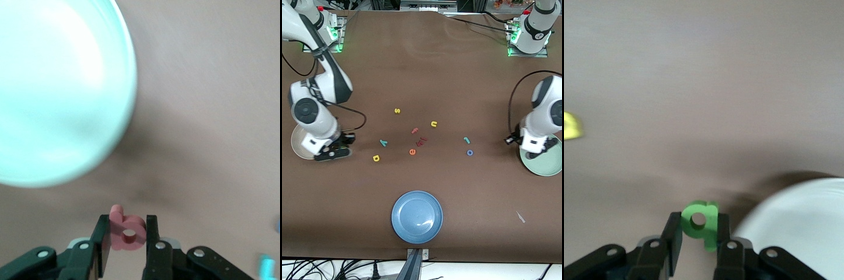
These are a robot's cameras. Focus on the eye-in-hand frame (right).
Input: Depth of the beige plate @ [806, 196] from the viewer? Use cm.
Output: 21.4 centimetres
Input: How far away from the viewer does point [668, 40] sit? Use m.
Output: 0.207 metres
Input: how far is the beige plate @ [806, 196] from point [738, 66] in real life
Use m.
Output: 0.136 metres
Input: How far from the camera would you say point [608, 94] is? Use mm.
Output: 216 millimetres
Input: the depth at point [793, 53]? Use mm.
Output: 205 millimetres
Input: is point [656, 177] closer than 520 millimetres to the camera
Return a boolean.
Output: True
